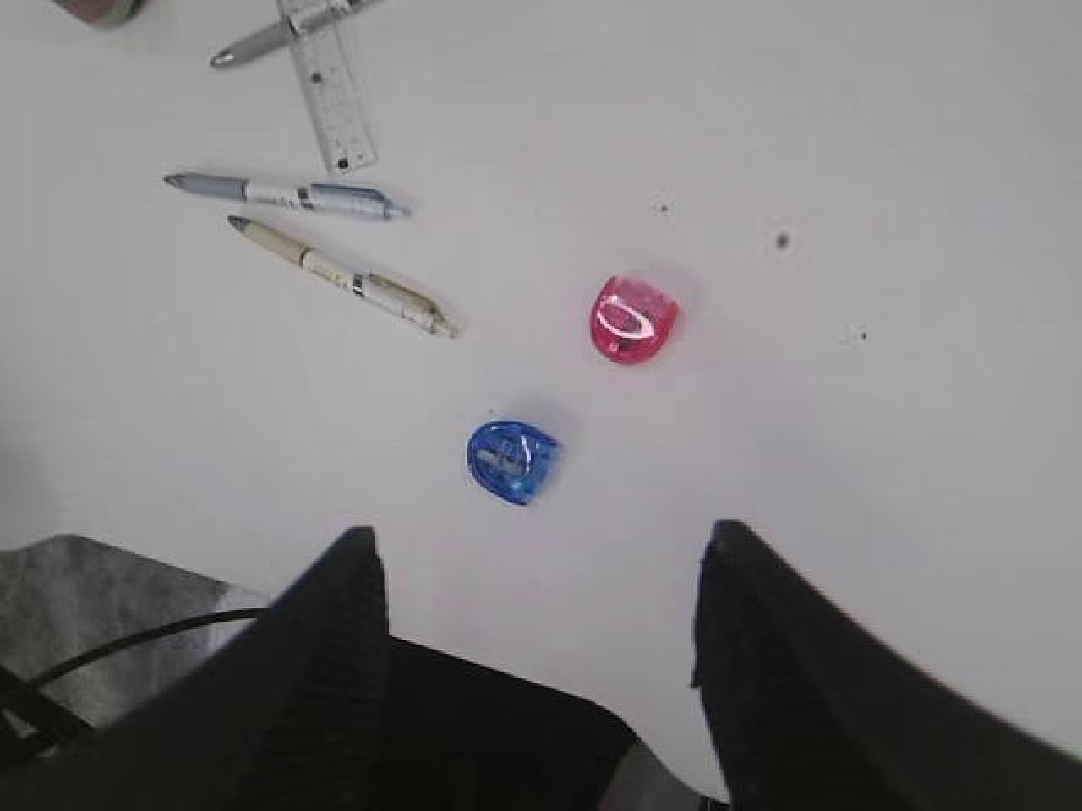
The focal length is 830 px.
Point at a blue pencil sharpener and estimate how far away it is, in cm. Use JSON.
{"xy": [509, 455], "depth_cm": 39.8}
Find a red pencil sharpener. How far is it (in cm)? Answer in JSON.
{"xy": [633, 316], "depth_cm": 39.0}
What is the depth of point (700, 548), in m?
0.391
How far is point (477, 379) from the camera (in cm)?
42.3
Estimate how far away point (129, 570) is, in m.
1.404
